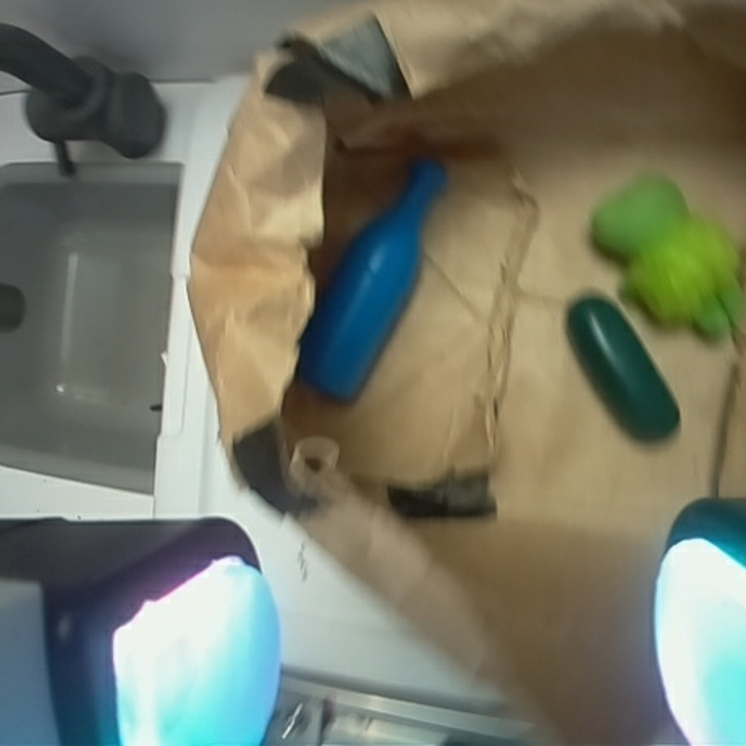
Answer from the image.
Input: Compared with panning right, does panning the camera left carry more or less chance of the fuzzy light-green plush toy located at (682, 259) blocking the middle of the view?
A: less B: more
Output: A
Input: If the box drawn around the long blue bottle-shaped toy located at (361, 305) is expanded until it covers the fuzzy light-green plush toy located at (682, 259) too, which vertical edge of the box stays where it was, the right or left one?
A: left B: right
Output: A
